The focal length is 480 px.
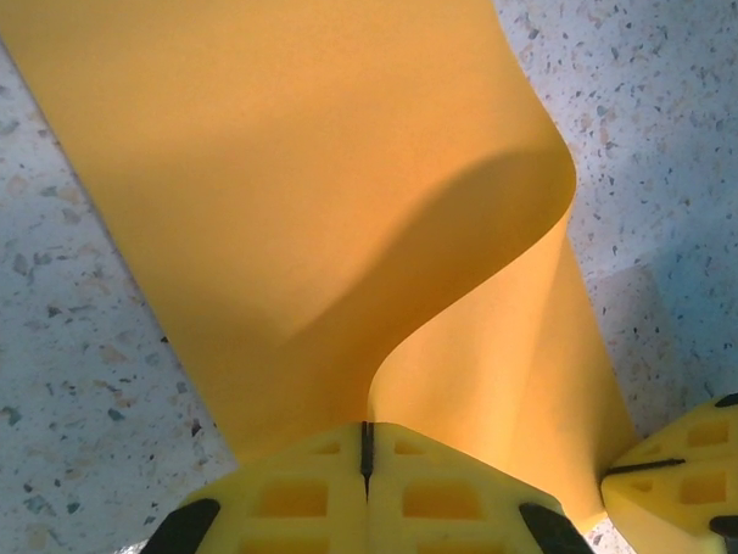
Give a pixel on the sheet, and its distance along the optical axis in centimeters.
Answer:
[277, 190], 9.8 centimeters

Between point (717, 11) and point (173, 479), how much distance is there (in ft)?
0.619

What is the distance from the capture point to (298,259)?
0.101 m

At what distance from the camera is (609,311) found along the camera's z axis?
0.434 ft

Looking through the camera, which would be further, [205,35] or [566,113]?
[566,113]

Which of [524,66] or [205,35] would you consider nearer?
[205,35]

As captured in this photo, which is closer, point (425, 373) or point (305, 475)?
point (305, 475)

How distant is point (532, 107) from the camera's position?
0.118m

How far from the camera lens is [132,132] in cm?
8.8

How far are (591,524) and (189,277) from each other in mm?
130

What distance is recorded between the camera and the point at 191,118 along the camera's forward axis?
0.301ft

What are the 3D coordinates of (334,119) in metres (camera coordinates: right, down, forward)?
(-0.007, -0.034, 0.101)

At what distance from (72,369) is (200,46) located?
2.62 inches

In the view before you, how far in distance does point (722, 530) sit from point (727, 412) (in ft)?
0.131

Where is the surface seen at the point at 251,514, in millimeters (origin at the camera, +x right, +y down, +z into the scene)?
(-16, 32, 63)

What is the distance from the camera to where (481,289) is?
0.368 ft

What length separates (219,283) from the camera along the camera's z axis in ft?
0.314

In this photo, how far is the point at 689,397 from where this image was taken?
0.146 m
